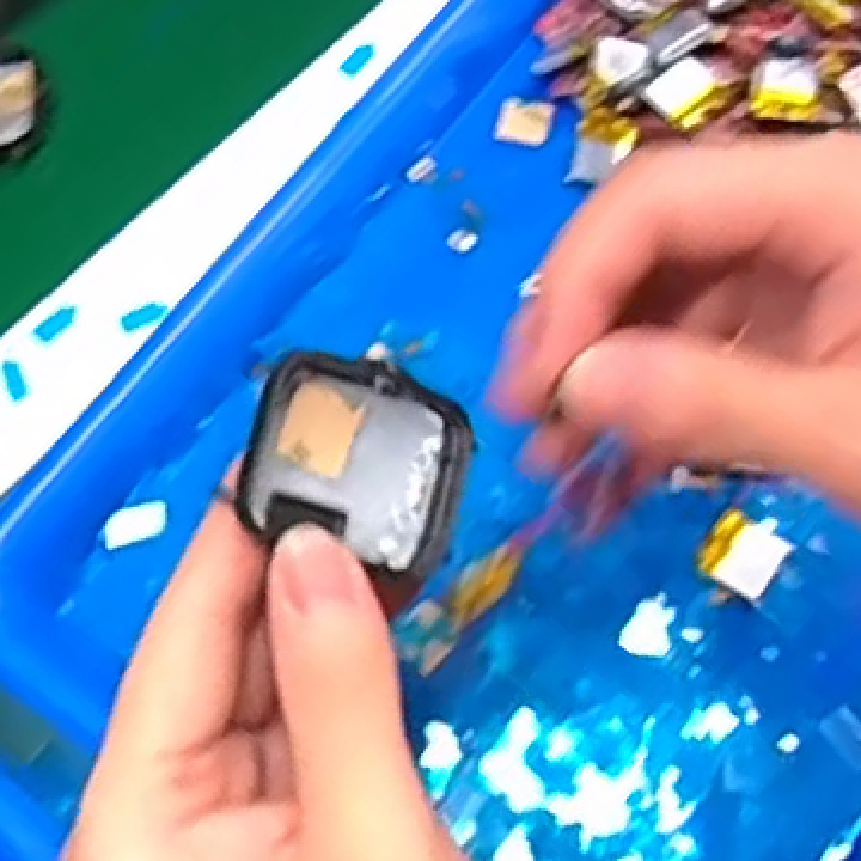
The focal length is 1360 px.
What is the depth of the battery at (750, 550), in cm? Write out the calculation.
Edges: (772, 518), (724, 597)
Actual span ≈ 2.5 cm
Span in the image = sqrt((772 - 724)^2 + (597 - 518)^2) = 92 px
Depth = focal length * actual span / span in the image = 1360 * 2.5 / 92 = 37.0 cm
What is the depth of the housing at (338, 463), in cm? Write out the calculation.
Edges: (249, 434), (459, 505)
Actual span ≈ 4.2 cm
Span in the image = sqrt((459 - 249)^2 + (505 - 434)^2) = 222 px
Depth = focal length * actual span / span in the image = 1360 * 4.2 / 222 = 25.7 cm
